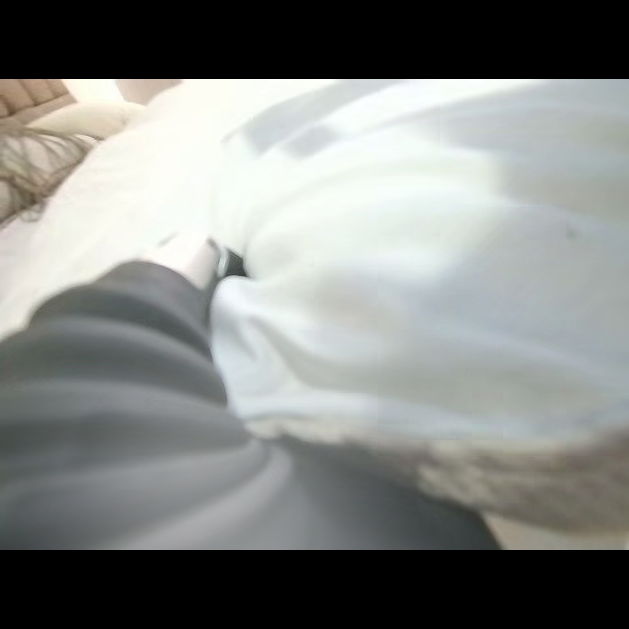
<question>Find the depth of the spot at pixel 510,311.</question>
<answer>7.5 centimetres.</answer>
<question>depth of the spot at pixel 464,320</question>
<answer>7.4 centimetres.</answer>
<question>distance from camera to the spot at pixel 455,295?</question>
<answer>7.8 centimetres.</answer>
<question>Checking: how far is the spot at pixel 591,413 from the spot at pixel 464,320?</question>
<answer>3.1 centimetres.</answer>
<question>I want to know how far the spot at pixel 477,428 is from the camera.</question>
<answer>6.5 centimetres.</answer>
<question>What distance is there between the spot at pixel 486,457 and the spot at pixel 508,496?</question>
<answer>1.1 centimetres.</answer>
